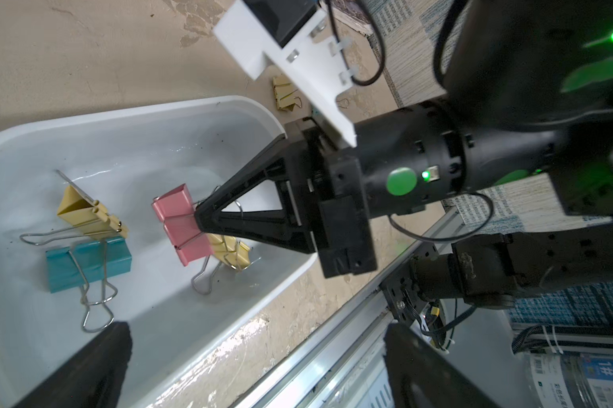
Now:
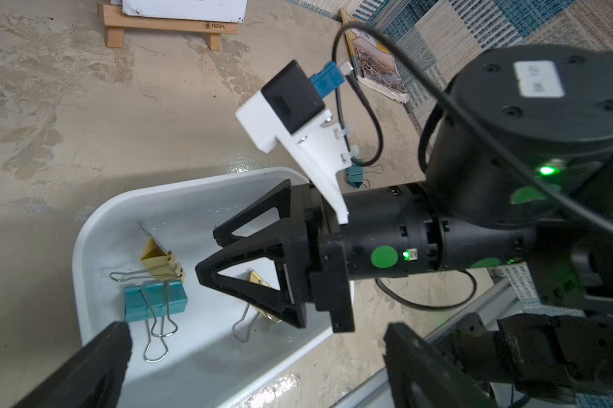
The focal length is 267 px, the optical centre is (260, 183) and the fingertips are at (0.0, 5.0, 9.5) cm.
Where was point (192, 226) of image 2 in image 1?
[132, 173]
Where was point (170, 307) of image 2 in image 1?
[108, 268]
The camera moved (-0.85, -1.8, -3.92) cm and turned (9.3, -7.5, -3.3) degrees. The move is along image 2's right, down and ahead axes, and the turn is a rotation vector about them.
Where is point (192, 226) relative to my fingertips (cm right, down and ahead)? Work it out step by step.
Match in image 1: (132, 173)
Lens distortion: small
Corrected for the turn = (132, 173) rotated by (-9.3, 7.5, 3.3) degrees = (172, 210)
Shift in x = 172 − 192 = -20 px
Pixels from centre = 172 − 260 = -88 px
Depth = (focal length × move right − pixels from centre × move ahead) ÷ shift = (267 × (-0.85) − (-88) × (-3.92)) ÷ (-20) = (-226.95 − 344.96) ÷ (-20) = -571.91 ÷ (-20) = 28.6 cm
Right of the camera ≈ -7.2 cm
Down from the camera ≈ 4.3 cm
From the fingertips = (right, down, depth) − fingertips = (-7.2, 4.3, 28.6) − (0.0, 5.0, 9.5) = (-7.2, -0.7, 19.1) cm
Would closing now pinch that exact spot? no
